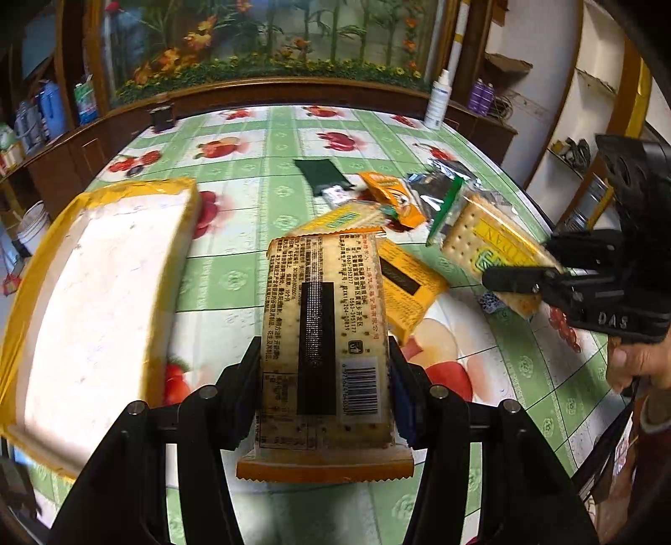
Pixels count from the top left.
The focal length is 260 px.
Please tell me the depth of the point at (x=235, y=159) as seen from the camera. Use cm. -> 34.4 cm
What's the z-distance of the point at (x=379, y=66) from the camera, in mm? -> 1008 mm
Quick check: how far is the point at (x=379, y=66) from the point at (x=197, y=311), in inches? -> 57.0 in
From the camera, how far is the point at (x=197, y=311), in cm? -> 18.6 cm
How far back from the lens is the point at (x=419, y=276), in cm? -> 20.5 cm
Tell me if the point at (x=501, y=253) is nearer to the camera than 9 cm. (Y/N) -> N
